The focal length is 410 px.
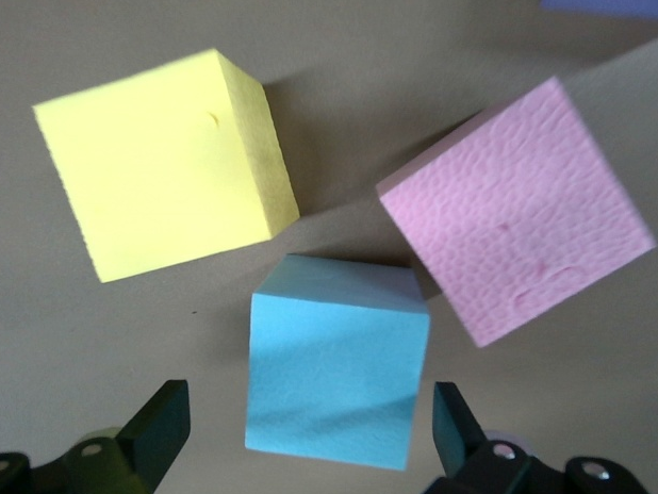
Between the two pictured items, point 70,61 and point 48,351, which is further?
point 48,351

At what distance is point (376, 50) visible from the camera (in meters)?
0.172

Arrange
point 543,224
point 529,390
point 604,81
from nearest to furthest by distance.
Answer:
point 543,224
point 604,81
point 529,390

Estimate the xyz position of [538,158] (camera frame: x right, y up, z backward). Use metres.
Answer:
(0.060, 0.026, -0.117)

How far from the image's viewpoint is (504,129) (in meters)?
0.117

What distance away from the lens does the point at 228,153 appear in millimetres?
128

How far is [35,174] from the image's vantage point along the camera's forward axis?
196 millimetres

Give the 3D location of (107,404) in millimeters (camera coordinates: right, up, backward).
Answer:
(-117, -83, -218)

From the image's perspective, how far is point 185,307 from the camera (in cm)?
20.3

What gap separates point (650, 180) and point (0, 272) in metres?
0.307

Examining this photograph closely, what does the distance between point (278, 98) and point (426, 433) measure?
0.579ft

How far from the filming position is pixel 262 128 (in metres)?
0.157

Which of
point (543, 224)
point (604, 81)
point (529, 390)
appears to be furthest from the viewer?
point (529, 390)

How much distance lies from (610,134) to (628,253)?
77mm

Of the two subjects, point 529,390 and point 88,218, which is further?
point 529,390

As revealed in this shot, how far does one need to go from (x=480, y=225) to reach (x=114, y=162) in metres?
0.115

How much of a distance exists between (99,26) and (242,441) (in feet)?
0.684

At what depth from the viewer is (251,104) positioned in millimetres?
151

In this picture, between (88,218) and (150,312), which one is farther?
(150,312)

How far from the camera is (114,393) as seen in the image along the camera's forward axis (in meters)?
0.216

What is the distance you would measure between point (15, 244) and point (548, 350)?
0.264 m

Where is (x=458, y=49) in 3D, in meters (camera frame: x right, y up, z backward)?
(0.054, 0.082, -0.170)

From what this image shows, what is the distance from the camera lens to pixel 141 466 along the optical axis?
114 mm
